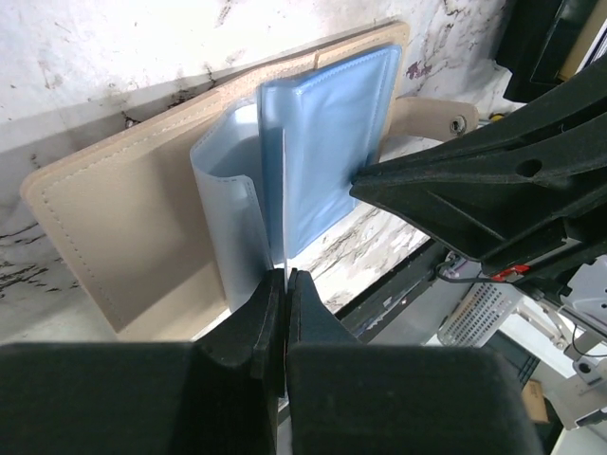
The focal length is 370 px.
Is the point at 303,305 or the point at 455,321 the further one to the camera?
the point at 455,321

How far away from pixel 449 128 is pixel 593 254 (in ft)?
0.289

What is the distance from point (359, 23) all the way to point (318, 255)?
13.5 cm

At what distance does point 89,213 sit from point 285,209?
0.243 feet

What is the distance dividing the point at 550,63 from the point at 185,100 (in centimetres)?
22.9

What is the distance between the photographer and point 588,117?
147 mm

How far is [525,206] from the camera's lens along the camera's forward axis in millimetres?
175

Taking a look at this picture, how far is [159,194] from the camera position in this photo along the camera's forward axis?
11.8 cm

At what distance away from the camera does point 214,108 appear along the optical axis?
0.380 feet

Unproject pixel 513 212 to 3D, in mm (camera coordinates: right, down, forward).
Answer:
(101, -10, 181)

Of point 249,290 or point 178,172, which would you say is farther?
point 249,290

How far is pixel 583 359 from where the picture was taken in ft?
2.900

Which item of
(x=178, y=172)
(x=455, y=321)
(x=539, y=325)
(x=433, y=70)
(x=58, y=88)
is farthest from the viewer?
(x=539, y=325)

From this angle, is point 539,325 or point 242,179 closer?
point 242,179

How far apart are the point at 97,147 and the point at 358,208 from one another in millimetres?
170

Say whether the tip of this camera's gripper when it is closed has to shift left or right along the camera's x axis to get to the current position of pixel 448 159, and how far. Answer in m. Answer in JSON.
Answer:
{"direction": "right", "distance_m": 0.073}

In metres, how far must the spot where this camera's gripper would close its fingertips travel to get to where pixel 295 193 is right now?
0.037

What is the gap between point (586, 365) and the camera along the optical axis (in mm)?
883

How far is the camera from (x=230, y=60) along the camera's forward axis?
0.116 metres

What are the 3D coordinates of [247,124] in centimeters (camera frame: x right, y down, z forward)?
(-2.1, -3.7, 12.9)

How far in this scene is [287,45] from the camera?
128 mm

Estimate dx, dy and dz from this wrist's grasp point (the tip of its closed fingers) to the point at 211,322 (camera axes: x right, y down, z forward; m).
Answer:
(-0.040, 0.025, 0.031)

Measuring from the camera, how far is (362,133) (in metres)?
0.175

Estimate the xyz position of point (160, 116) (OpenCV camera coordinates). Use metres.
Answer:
(-0.042, -0.033, 0.106)

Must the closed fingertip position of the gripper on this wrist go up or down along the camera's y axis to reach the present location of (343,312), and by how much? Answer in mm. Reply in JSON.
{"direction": "down", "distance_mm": 58}

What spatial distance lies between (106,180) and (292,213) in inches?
3.19

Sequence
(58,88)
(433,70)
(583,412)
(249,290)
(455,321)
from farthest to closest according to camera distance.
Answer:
(455,321)
(583,412)
(433,70)
(249,290)
(58,88)
